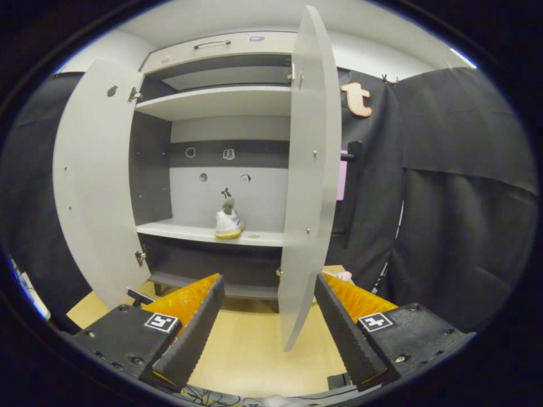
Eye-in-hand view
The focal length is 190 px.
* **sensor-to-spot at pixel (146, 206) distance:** 53.3cm
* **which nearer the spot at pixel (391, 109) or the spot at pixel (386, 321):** the spot at pixel (386, 321)
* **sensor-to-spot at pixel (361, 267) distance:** 106.4cm
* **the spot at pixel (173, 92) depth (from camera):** 54.0cm
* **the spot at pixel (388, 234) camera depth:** 99.1cm
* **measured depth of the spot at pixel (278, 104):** 49.6cm
